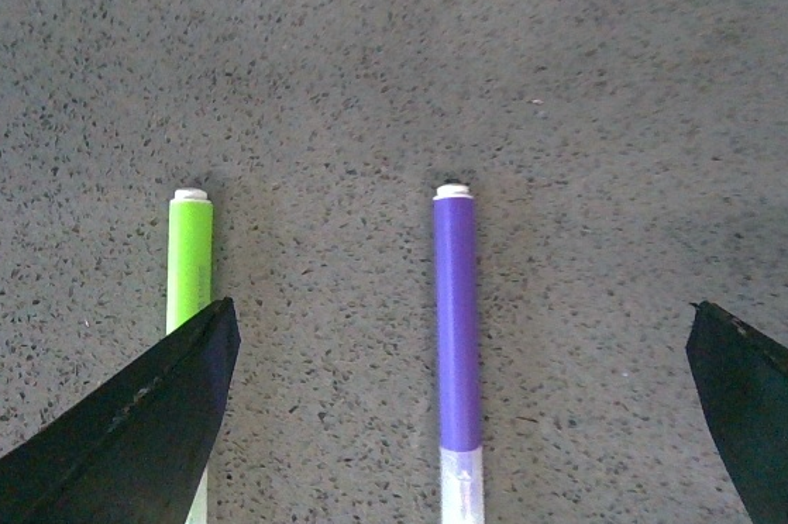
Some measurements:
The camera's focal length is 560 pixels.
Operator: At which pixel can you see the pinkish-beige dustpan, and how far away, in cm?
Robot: The camera can't see the pinkish-beige dustpan from here.
Operator: Point to a purple pen.
Robot: (x=456, y=340)
